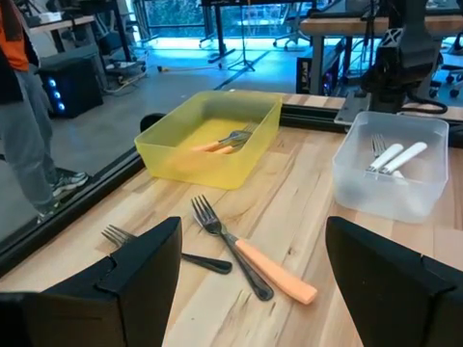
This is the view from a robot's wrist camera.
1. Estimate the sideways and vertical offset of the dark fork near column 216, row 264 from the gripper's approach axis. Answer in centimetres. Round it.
Left 2 cm, then down 16 cm
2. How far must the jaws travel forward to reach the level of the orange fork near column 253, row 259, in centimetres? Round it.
20 cm
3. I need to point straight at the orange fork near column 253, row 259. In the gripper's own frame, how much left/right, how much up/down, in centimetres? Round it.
Right 2 cm, then down 15 cm
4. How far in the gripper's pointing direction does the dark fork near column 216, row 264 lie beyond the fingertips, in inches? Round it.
8 in
